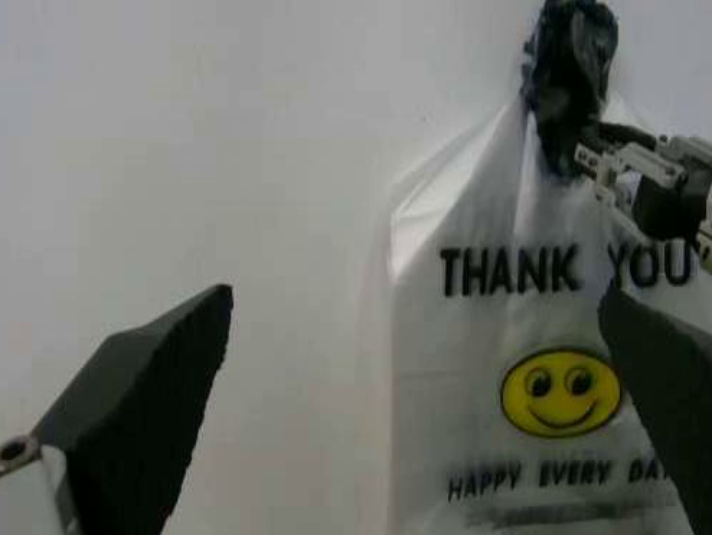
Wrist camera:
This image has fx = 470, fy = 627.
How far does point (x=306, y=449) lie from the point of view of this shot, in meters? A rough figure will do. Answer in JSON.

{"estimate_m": 0.41}

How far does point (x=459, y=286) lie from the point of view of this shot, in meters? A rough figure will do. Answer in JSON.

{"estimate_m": 0.39}

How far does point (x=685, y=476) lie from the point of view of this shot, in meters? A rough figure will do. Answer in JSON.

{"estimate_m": 0.09}

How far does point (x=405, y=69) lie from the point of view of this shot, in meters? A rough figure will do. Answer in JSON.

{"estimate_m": 0.40}

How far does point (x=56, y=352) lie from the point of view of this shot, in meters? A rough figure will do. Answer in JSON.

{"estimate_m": 0.38}

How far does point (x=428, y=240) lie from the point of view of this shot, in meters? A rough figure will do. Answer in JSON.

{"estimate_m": 0.38}

